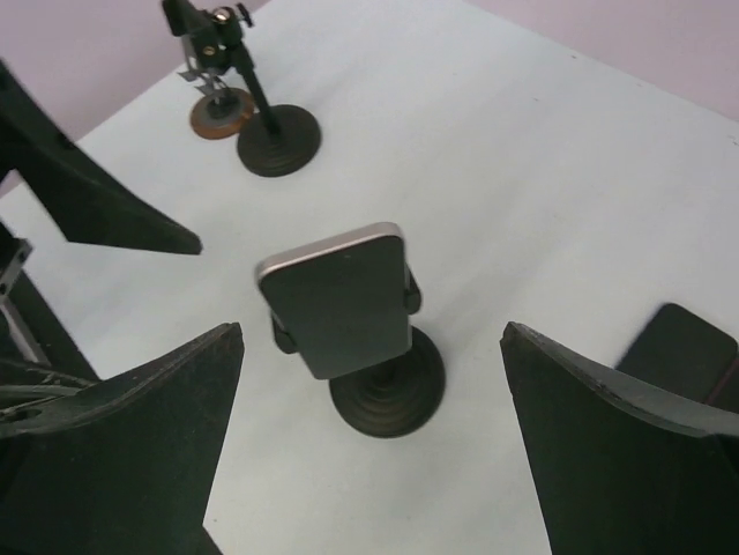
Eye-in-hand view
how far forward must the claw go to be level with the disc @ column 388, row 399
0.096 m
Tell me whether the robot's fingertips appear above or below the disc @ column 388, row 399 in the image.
above
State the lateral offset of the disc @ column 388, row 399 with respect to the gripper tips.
right: 0.014 m
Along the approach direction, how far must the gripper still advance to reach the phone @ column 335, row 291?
0.053 m
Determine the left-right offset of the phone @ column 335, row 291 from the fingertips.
left: 0.018 m
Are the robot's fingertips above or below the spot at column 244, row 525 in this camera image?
above
